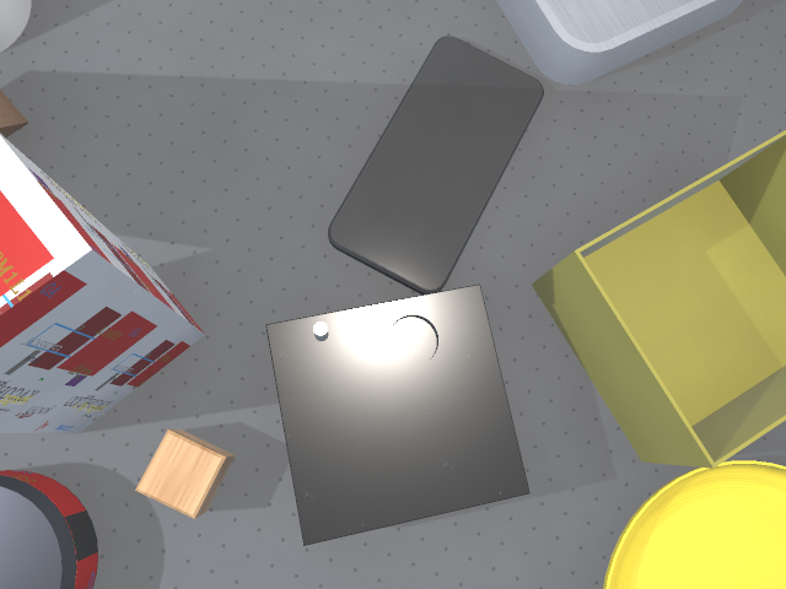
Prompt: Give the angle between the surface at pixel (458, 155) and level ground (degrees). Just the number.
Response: 0

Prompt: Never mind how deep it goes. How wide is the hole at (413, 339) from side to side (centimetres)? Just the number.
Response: 2.3

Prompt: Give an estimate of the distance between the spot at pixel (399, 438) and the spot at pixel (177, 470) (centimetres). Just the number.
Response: 10.0

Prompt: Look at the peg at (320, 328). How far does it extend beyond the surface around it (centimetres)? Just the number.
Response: 1.7

